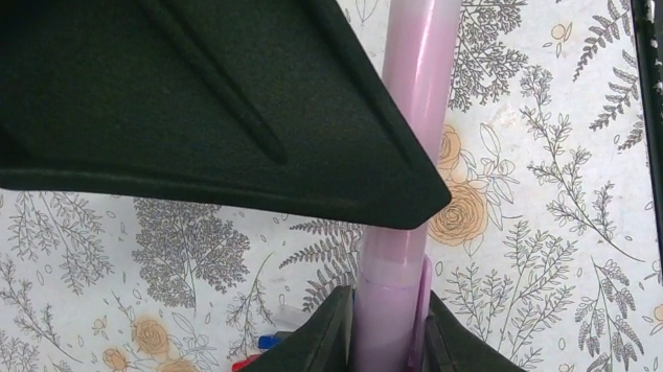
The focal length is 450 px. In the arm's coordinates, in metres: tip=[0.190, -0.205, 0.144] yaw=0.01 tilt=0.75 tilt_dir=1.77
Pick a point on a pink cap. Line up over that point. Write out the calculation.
Pink cap: at (382, 340)
Where the gripper would land: (386, 295)
Error right in the picture ≈ 0.007 m
Error up in the picture ≈ 0.000 m
Picture right, in the arm's axes = (cos(yaw), sin(yaw)) = (cos(0.01), sin(0.01)) = (1.000, 0.010)
Picture up, in the arm's axes = (-sin(yaw), cos(yaw)) = (-0.010, 1.000)
Move = error right * picture right + error up * picture up = 0.007 * (1.000, 0.010) + 0.000 * (-0.010, 1.000) = (0.007, 0.000) m
Goal = tip + move = (0.190, -0.205) + (0.007, 0.000) = (0.197, -0.205) m
Length of the move = sqrt(0.007^2 + 0.000^2) = 0.007 m
Lined up before the move (within 0.02 m)? 0.007 < 0.02, so yes
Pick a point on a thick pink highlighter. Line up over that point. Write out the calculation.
Thick pink highlighter: at (414, 109)
Where the gripper would land: (386, 295)
Error right in the picture ≈ 0.016 m
Error up in the picture ≈ 0.053 m
Picture right, in the arm's axes = (cos(yaw), sin(yaw)) = (cos(0.01), sin(0.01)) = (1.000, 0.010)
Picture up, in the arm's axes = (-sin(yaw), cos(yaw)) = (-0.010, 1.000)
Move = error right * picture right + error up * picture up = 0.016 * (1.000, 0.010) + 0.053 * (-0.010, 1.000) = (0.015, 0.053) m
Goal = tip + move = (0.190, -0.205) + (0.015, 0.053) = (0.205, -0.152) m
Length of the move = sqrt(0.015^2 + 0.053^2) = 0.055 m
Lined up before the move (within 0.02 m)? 0.055 >= 0.02, so no
